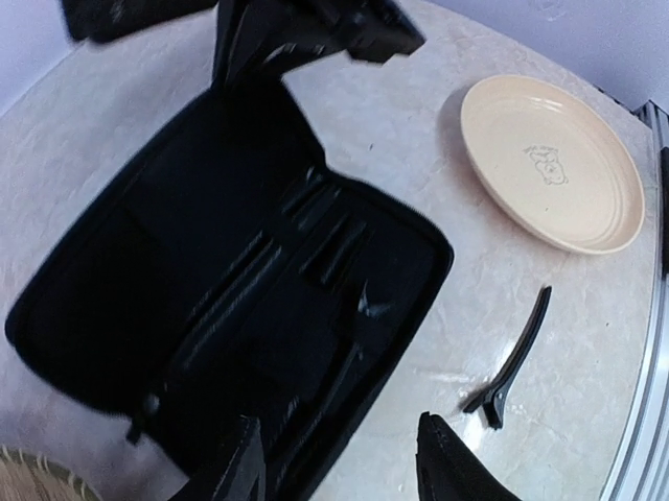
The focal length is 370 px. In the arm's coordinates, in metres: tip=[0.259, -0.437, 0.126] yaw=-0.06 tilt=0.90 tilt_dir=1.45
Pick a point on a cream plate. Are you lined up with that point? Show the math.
Cream plate: pixel (551, 162)
Going straight down, the gripper lands at: (325, 424)
Offset right in the picture ≈ 0.210 m
Offset up in the picture ≈ 0.203 m
Picture right, in the arm's axes = (cos(yaw), sin(yaw)) = (cos(-0.06), sin(-0.06)) = (0.998, -0.060)
Picture up, in the arm's axes = (-sin(yaw), cos(yaw)) = (0.060, 0.998)
Move = offset right * picture right + offset up * picture up = 0.210 * (0.998, -0.060) + 0.203 * (0.060, 0.998) = (0.222, 0.190) m
New position = tip + move = (0.259, -0.437) + (0.222, 0.190) = (0.481, -0.247) m
Length of the move = sqrt(0.222^2 + 0.190^2) = 0.292 m
Lined up (within 0.02 m)? 0.292 >= 0.02, so no
